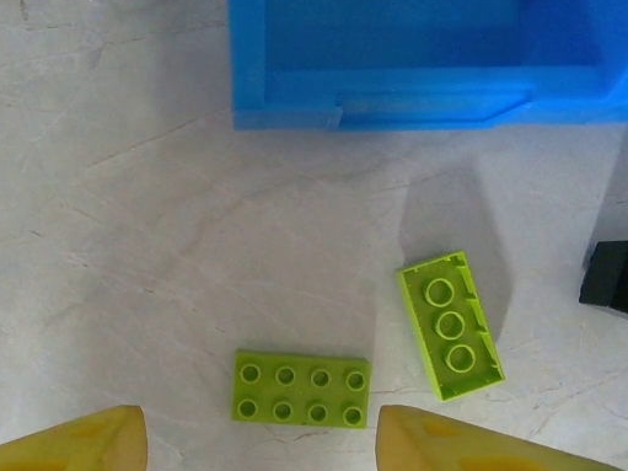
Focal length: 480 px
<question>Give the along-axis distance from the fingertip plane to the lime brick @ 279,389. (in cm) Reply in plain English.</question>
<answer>Something like 10.2 centimeters.</answer>
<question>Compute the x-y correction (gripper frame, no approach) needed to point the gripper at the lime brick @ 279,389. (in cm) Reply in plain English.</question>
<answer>It's 1.0 centimeters to the right and 8.2 centimeters down.</answer>
